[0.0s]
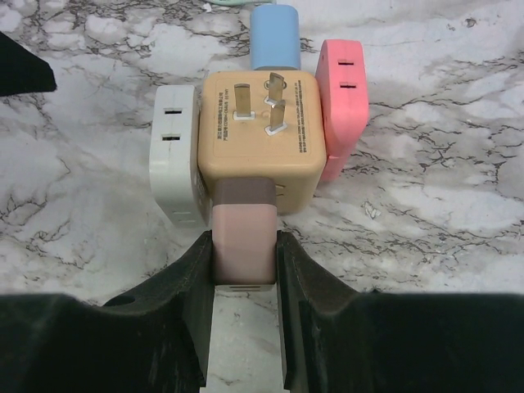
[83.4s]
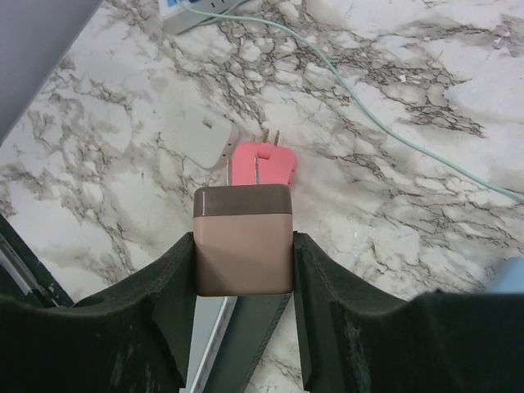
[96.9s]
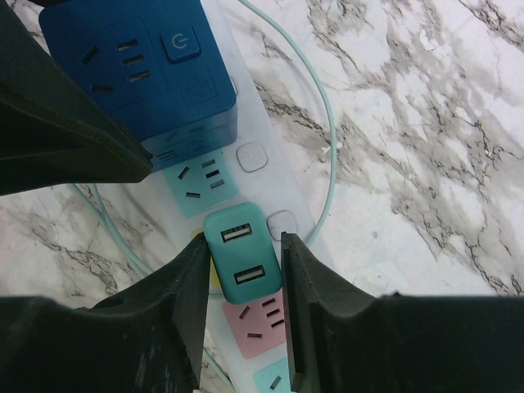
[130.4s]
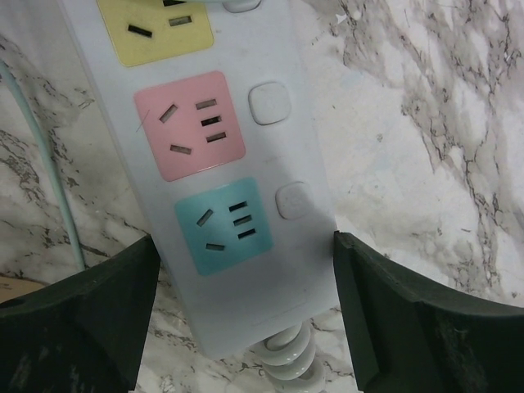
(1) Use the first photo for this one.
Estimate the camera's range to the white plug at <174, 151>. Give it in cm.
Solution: Around 12.8 centimeters.
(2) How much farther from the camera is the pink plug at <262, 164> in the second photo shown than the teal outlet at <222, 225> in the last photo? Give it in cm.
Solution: 18.8 centimeters.
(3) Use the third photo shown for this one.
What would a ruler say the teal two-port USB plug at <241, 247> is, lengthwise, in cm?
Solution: Around 3.9 centimeters.
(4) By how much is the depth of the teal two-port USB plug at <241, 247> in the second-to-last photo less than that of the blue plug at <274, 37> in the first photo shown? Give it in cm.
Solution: 3.3 centimeters.
